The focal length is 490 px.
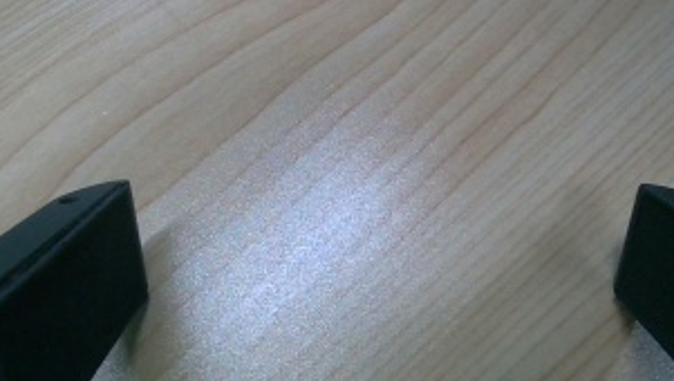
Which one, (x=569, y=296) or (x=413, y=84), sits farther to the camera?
(x=413, y=84)

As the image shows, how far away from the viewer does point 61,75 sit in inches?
4.65

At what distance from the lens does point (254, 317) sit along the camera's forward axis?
3.70 inches

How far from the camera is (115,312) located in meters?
0.076

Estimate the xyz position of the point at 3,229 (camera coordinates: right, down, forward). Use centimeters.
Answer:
(-6.8, 0.8, 10.0)

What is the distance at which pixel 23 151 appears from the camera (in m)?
0.109

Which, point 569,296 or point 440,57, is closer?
point 569,296

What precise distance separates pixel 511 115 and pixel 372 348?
62 mm

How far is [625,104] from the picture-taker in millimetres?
114

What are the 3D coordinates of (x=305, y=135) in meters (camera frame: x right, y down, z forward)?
(-0.007, -0.012, 0.111)

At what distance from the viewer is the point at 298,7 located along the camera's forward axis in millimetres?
127

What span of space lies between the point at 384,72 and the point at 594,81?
51mm

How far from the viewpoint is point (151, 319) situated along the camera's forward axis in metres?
0.094

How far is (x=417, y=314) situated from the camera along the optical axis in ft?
0.308

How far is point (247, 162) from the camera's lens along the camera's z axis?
108 millimetres

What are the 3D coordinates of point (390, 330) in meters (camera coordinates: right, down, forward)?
(0.010, 0.027, 0.093)

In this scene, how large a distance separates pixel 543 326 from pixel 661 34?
8.5 cm

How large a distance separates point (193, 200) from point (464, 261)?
0.191ft

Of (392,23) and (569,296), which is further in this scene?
(392,23)

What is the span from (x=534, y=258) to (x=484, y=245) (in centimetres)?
1.0

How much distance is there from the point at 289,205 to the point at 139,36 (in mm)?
60
